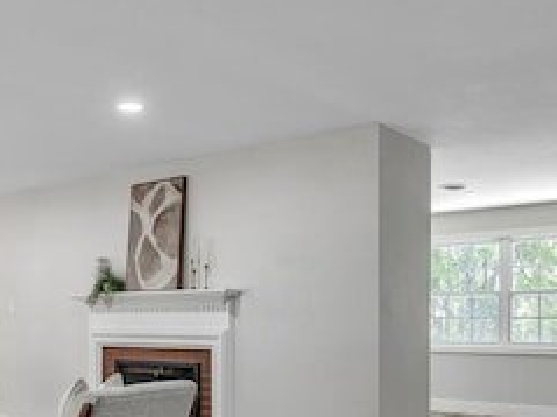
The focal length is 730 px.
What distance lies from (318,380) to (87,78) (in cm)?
244

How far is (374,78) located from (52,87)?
174 cm

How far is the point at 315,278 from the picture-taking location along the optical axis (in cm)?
501

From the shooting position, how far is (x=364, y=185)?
488 centimetres

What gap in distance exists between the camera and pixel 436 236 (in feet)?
28.5

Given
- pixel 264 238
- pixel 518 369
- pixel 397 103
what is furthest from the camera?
pixel 518 369

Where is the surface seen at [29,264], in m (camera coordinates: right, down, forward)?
(-2.46, 0.57, 7.12)

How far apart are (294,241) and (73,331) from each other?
2.65 meters

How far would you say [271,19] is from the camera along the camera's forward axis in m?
3.25

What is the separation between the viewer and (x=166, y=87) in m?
4.10

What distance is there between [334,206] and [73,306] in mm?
2961

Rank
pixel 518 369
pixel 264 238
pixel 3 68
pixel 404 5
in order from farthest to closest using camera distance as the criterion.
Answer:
pixel 518 369, pixel 264 238, pixel 3 68, pixel 404 5

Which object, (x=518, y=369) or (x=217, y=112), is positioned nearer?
(x=217, y=112)

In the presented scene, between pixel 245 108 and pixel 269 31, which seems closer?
pixel 269 31

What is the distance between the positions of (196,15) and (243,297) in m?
2.62

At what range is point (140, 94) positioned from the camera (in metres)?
4.22

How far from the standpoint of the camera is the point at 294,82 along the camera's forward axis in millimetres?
4052

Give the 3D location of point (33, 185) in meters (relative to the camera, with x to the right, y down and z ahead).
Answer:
(-2.31, -0.19, 6.92)

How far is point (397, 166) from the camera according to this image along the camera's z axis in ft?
16.6

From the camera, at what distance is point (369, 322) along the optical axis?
4.72 m

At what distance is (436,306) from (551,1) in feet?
19.5

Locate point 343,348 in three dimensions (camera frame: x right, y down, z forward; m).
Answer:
(0.43, 0.94, 4.81)

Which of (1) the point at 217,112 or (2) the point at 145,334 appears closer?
(1) the point at 217,112
